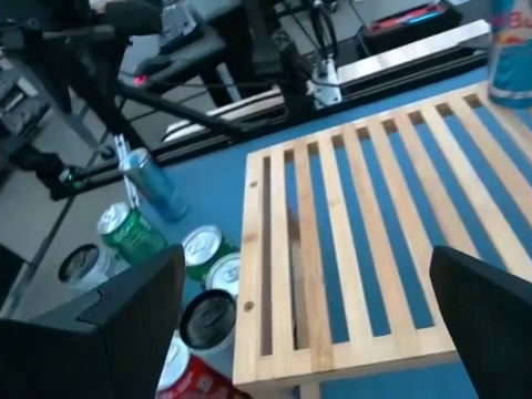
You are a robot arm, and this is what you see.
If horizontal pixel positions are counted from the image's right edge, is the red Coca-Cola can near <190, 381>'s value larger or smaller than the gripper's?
larger

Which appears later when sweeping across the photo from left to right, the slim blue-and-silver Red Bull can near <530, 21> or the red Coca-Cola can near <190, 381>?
the slim blue-and-silver Red Bull can

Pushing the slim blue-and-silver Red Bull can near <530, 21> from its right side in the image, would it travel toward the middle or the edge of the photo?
the middle

